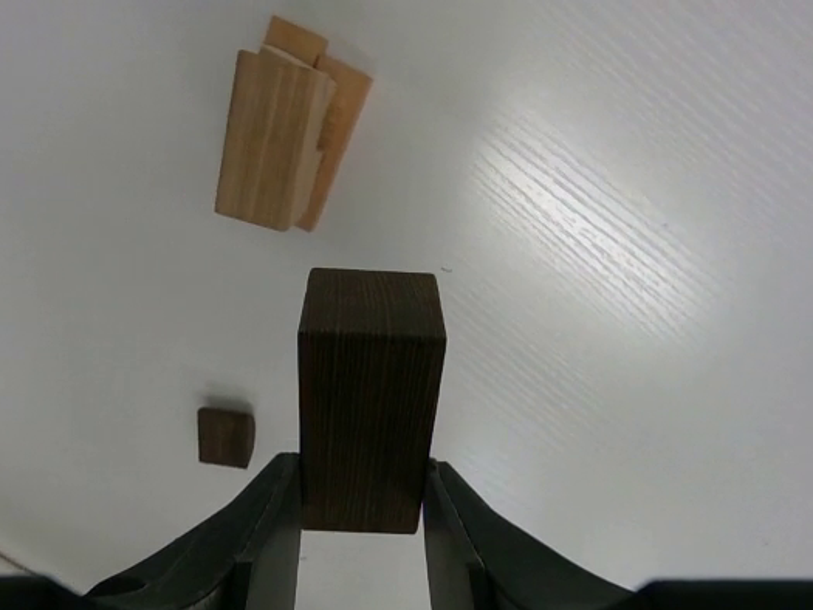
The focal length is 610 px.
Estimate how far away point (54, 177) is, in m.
0.32
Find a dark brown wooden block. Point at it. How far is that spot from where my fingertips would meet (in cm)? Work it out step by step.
Where the fingertips would meet: at (359, 467), depth ≈ 14.9 cm
Dark brown wooden block: at (370, 336), depth ≈ 12.1 cm
Ahead = object depth - fingertip depth = 12.1 - 14.9 = -2.8 cm
Right of the fingertips ≈ 0.3 cm
Down from the fingertips ≈ -3.0 cm
Straight-line distance = sqrt(ahead^2 + right^2 + down^2) = sqrt((-2.8)^2 + 0.3^2 + (-3.0)^2) = 4.1 cm
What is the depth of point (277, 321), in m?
0.34
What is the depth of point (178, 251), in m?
0.33
